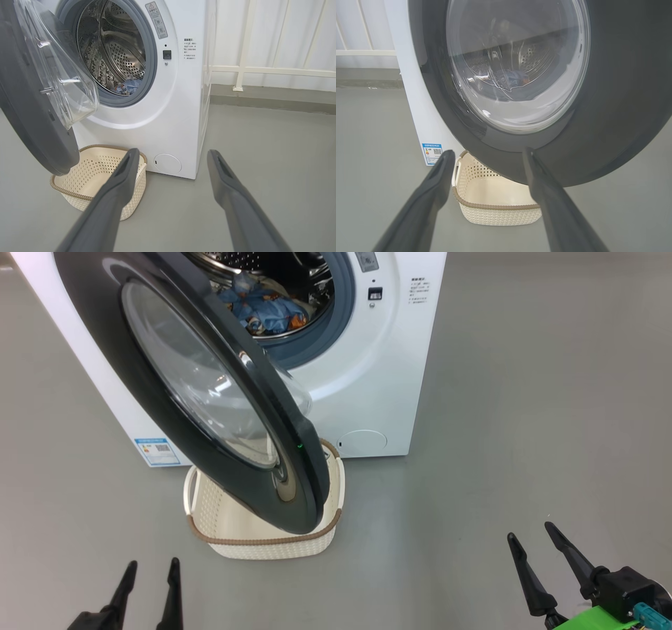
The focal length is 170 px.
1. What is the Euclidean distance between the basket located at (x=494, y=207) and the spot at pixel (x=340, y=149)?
0.690 metres.
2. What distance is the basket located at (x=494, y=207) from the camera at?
0.396 metres.
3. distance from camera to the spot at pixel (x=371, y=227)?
0.441 metres.
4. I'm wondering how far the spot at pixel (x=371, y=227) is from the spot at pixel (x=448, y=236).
0.218 metres.
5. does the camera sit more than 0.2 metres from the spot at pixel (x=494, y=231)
Yes.
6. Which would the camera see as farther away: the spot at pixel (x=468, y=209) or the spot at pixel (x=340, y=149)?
The spot at pixel (x=340, y=149).
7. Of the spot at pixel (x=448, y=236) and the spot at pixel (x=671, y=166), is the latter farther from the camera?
Yes.
